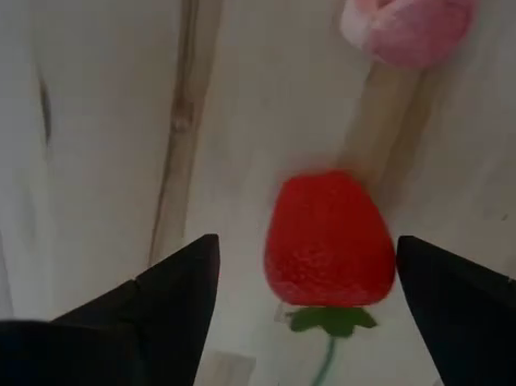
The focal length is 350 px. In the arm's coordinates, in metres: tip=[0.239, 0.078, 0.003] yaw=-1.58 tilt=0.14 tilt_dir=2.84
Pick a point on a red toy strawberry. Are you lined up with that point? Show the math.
Red toy strawberry: pixel (328, 239)
Spot straight below the gripper: (309, 254)
Error right in the image: about 0.005 m
Error up in the image: about 0.010 m
Image right, in the arm's axes = (cos(yaw), sin(yaw)) = (cos(-1.58), sin(-1.58)) = (-0.009, -1.000)
Image up, in the arm's axes = (-sin(yaw), cos(yaw)) = (1.000, -0.009)
Move = error right * image right + error up * image up = 0.005 * (-0.009, -1.000) + 0.010 * (1.000, -0.009) = (0.010, -0.005) m
Target = tip + move = (0.239, 0.078) + (0.010, -0.005) = (0.249, 0.073) m
Length of the move = sqrt(0.010^2 + (-0.005)^2) = 0.011 m
Lined up (within 0.02 m)? 0.011 < 0.02, so yes
